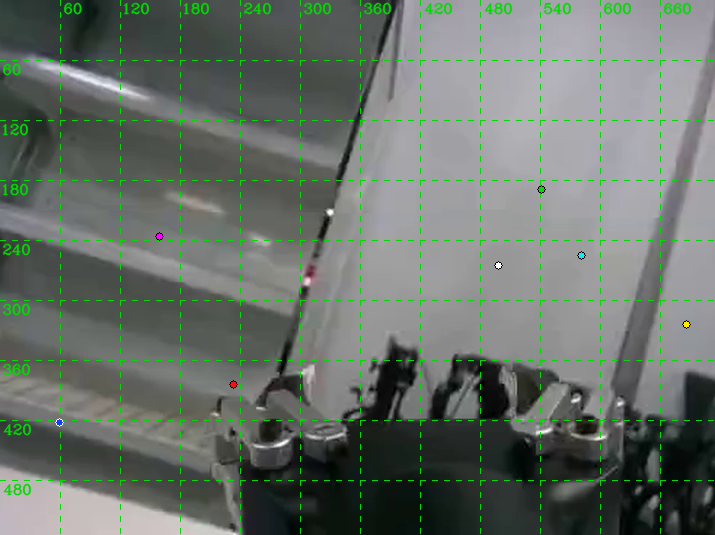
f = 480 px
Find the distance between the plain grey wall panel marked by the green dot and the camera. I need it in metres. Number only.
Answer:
1.66
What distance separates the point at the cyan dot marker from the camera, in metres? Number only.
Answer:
1.65
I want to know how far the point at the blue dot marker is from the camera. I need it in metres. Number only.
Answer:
1.06
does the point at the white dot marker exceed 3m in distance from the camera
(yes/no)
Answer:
No
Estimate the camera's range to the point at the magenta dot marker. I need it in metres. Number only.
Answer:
1.49
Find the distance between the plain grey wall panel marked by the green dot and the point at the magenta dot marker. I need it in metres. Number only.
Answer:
1.26
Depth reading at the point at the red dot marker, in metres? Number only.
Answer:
1.42
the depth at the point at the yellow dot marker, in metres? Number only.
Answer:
1.62
